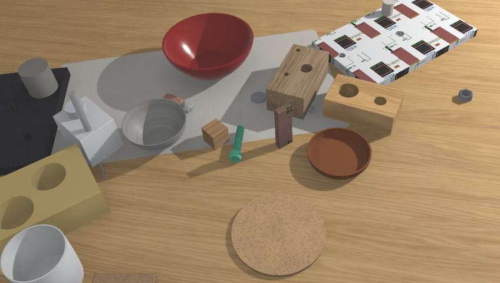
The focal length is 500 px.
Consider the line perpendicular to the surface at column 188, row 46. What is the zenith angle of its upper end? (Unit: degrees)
50

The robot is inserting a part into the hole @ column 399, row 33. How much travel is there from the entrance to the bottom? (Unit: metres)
0.005

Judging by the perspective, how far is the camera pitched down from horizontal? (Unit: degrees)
48

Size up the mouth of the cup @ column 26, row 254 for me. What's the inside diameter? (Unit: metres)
0.062

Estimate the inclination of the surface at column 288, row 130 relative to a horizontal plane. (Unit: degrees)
90

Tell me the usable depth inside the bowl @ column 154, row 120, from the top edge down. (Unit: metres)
0.033

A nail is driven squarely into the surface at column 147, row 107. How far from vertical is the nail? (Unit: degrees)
71

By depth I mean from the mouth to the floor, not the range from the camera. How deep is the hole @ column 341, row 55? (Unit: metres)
0.006

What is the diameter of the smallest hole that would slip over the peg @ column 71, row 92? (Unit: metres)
0.008

